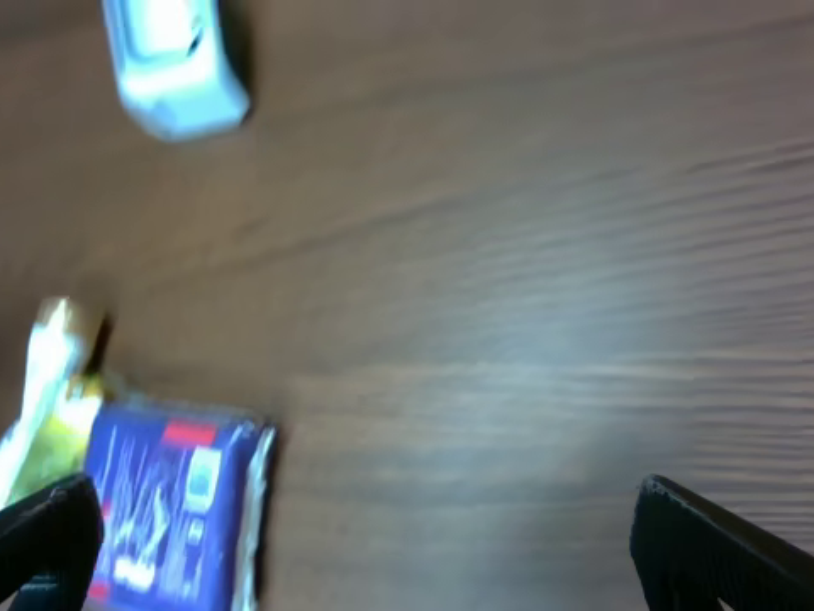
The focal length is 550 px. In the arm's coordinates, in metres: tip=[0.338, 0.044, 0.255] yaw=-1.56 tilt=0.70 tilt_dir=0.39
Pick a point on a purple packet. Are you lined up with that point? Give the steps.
Purple packet: at (173, 501)
Spot straight below the gripper: (494, 444)
Offset right in the picture ≈ -0.192 m
Offset up in the picture ≈ -0.036 m
Picture right, in the arm's axes = (cos(yaw), sin(yaw)) = (cos(-1.56), sin(-1.56)) = (0.011, -1.000)
Picture up, in the arm's axes = (-sin(yaw), cos(yaw)) = (1.000, 0.011)
Move = offset right × picture right + offset up × picture up = -0.192 × (0.011, -1.000) + (-0.036) × (1.000, 0.011) = (-0.038, 0.192) m
Goal = tip + move = (0.338, 0.044) + (-0.038, 0.192) = (0.300, 0.236) m
Length of the move = √((-0.038)² + 0.192²) = 0.196 m
Lined up (within 0.02 m)? 0.196 ≥ 0.02, so no
